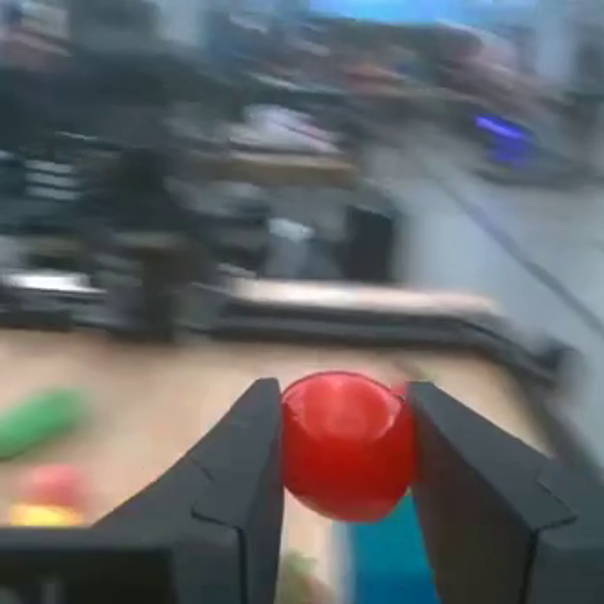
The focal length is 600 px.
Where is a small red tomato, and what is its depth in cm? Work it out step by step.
Pixel: (351, 462)
Endpoints: (348, 373), (348, 520)
Size in the image = 520 - 373 = 147 px
Real size ~ 2.4 cm
Distance = focal length * real size / size in the image = 600 * 2.4 / 147 = 9.8 cm
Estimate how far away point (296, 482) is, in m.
0.095
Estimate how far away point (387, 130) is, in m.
4.558
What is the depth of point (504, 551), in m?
0.069
